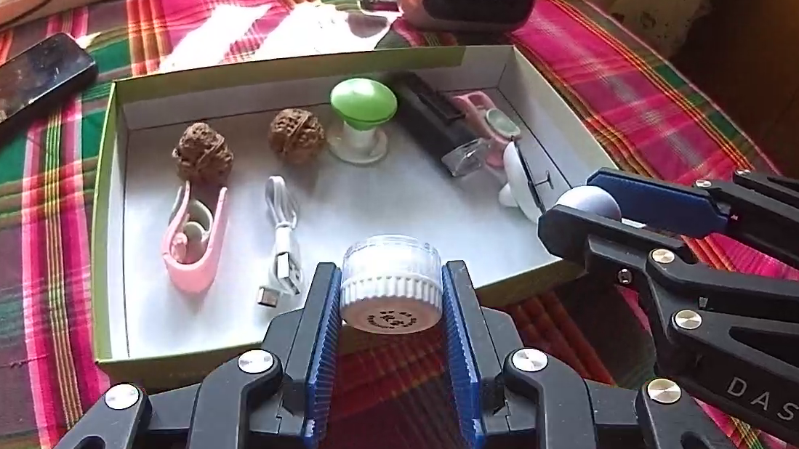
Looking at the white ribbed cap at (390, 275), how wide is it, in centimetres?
2.5 centimetres
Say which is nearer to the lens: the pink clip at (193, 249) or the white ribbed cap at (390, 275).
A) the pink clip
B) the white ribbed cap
B
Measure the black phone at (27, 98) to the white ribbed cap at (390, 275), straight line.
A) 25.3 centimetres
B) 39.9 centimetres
A
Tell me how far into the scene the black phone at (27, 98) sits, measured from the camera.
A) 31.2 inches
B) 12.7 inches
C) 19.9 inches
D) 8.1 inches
D
